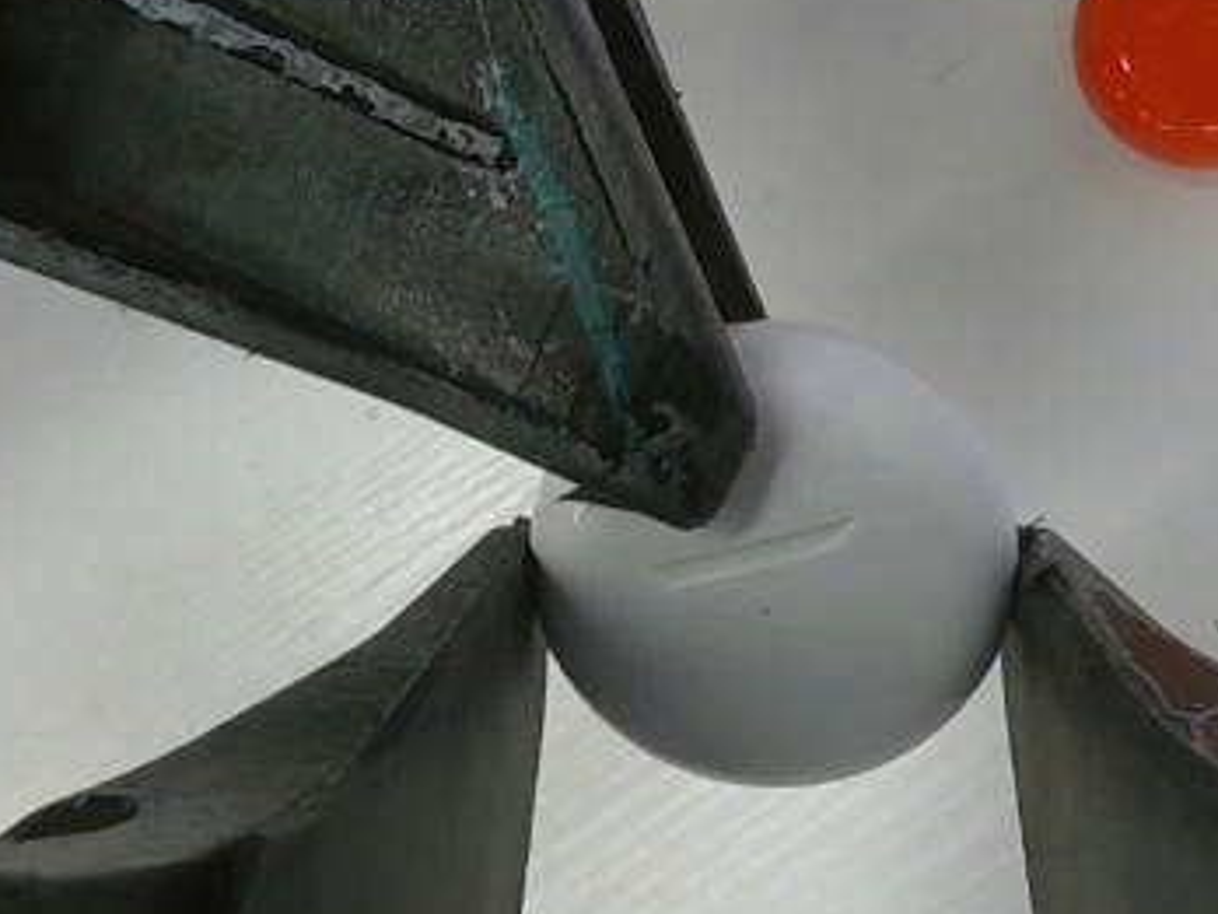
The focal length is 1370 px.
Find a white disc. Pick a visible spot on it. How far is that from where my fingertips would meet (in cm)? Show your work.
Where the fingertips would meet: pixel (781, 555), depth ~ 14.9 cm
White disc: pixel (785, 642), depth ~ 12.7 cm
Ahead = object depth - fingertip depth = 12.7 - 14.9 = -2.2 cm
Right of the fingertips ~ 0.1 cm
Down from the fingertips ~ 0.6 cm
Total distance = sqrt(ahead**2 + right**2 + down**2) = sqrt((-2.2)**2 + 0.1**2 + 0.6**2) = 2.3 cm
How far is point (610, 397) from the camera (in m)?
0.120
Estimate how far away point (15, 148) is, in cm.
11.3
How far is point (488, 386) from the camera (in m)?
0.120
